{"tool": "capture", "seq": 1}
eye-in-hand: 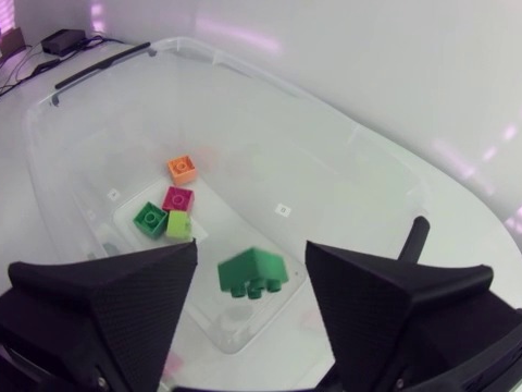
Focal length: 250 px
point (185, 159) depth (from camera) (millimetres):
318
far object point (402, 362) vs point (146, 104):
point (146, 104)
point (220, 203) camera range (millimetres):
316
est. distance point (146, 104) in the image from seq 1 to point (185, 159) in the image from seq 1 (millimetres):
99
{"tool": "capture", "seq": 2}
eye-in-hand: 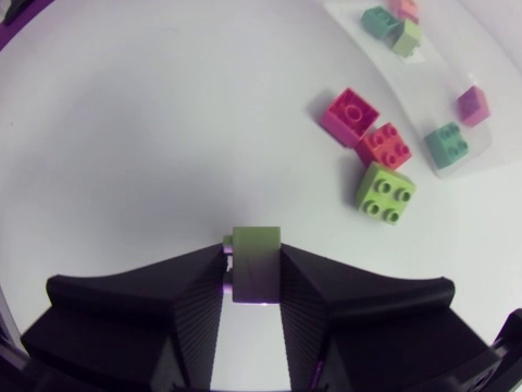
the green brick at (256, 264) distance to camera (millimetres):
89
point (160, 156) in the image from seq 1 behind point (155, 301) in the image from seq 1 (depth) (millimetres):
256
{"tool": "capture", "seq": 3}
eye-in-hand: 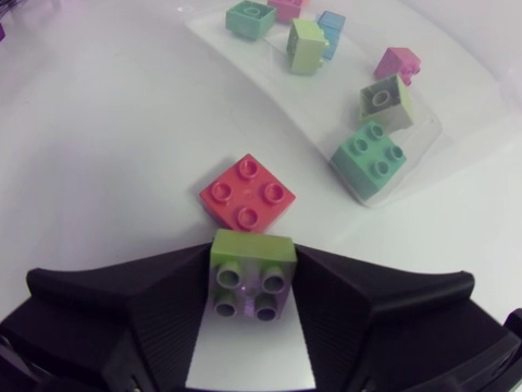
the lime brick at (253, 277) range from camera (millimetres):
112
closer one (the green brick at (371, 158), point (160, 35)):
green brick at (371, 158)
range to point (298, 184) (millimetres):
135
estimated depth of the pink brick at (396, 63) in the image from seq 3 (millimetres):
150
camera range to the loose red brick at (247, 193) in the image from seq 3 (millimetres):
108
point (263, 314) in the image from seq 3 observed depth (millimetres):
114
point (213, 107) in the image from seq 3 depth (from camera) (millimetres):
148
